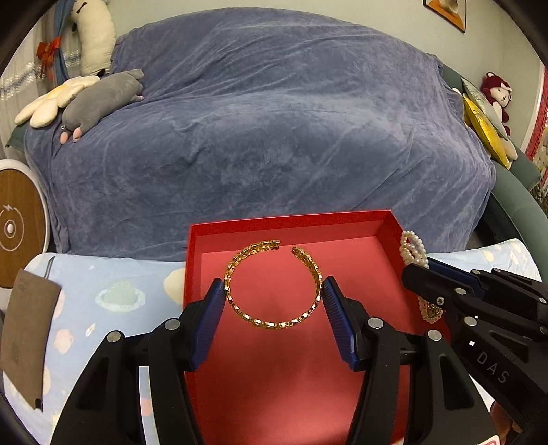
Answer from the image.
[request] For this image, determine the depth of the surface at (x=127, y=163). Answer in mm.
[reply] Approx. 522 millimetres
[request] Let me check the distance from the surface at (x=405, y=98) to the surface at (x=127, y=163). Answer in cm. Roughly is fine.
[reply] Approx. 122 centimetres
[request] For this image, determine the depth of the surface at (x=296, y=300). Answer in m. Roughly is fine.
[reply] Approx. 0.21 metres
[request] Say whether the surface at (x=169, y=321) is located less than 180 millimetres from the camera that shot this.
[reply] Yes
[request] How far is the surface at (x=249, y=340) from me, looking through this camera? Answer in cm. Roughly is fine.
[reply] Approx. 18 centimetres
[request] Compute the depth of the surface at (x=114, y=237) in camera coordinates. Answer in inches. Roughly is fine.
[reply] Approx. 26 inches
